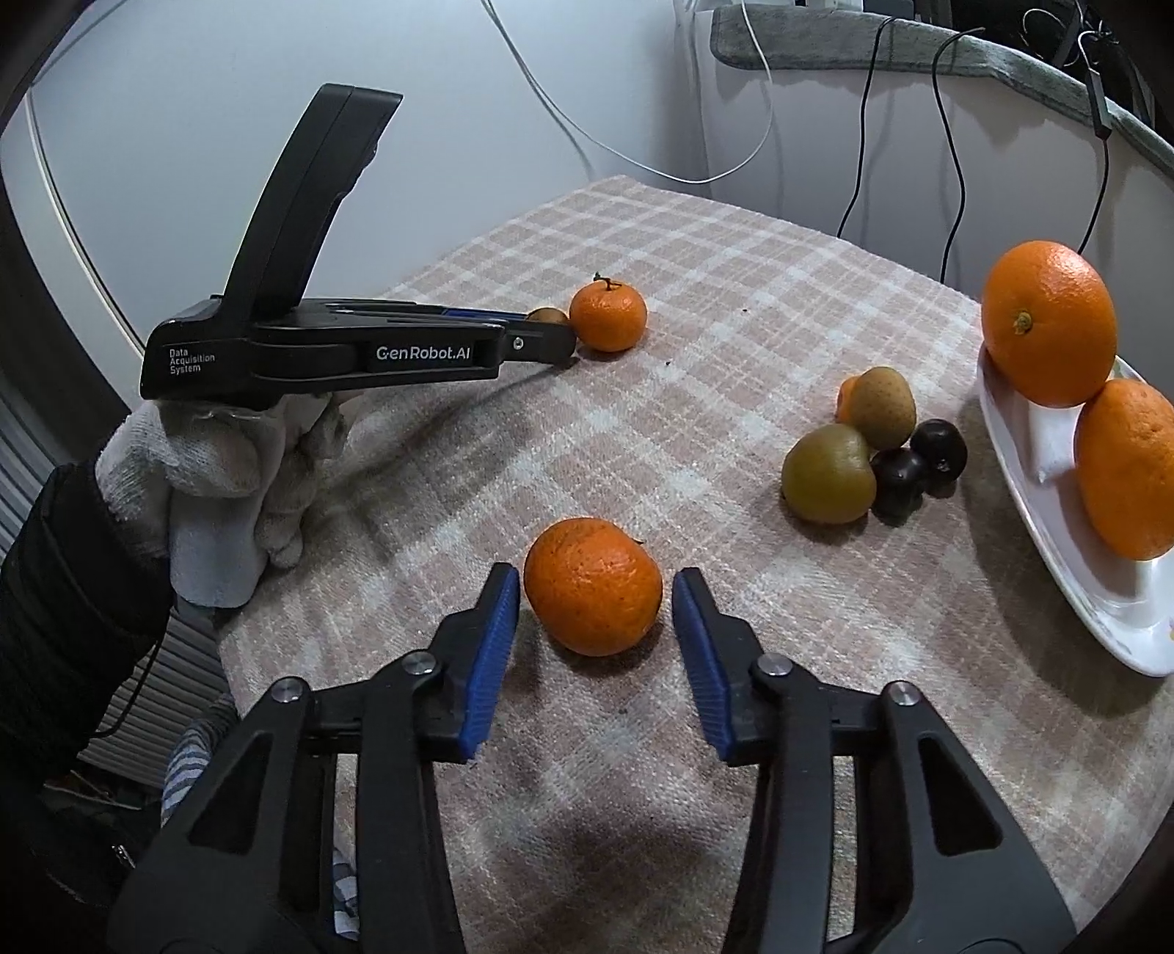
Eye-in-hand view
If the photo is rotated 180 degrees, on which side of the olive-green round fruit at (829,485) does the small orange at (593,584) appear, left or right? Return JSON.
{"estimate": "right"}
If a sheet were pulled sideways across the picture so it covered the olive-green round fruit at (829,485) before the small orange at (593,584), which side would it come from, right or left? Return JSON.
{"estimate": "right"}
